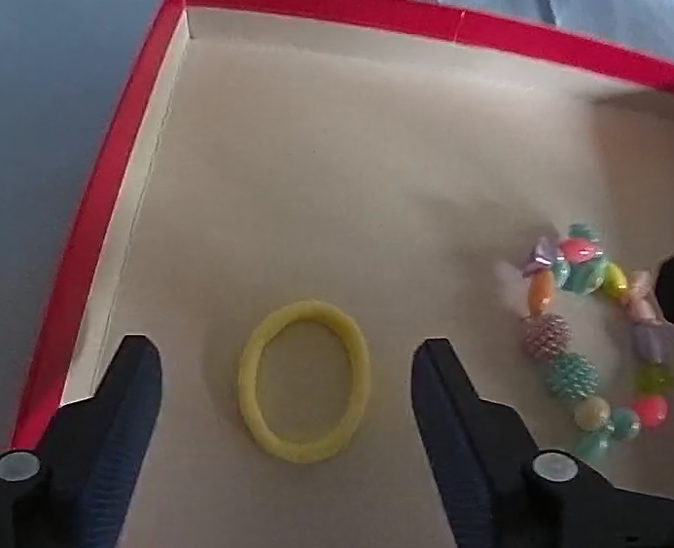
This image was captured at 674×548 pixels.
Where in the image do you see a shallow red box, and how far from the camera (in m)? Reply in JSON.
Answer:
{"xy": [563, 44], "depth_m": 0.190}

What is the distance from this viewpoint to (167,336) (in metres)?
0.150

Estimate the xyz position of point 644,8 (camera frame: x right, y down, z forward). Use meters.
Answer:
(0.148, -0.119, 0.236)

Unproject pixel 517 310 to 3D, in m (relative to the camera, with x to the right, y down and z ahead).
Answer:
(0.052, 0.011, 0.167)

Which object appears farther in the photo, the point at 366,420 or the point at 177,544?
the point at 366,420

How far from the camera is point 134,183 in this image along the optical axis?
15.9cm

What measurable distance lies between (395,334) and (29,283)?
0.108 metres

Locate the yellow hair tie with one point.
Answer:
(304, 383)

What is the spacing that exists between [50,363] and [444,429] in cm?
8.3

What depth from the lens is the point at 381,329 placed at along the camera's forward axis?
6.30 inches

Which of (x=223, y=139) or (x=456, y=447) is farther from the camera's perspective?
(x=223, y=139)

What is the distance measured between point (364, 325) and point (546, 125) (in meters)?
0.101

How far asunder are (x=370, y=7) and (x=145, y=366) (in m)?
0.139

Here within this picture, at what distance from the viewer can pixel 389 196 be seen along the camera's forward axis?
0.178 meters

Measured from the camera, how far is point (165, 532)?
5.07 inches

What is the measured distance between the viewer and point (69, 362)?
12.8cm

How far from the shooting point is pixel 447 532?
0.138 meters

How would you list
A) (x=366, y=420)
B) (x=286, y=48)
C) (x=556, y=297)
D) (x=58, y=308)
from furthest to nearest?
(x=286, y=48) > (x=556, y=297) > (x=366, y=420) > (x=58, y=308)

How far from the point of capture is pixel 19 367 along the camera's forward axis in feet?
0.499
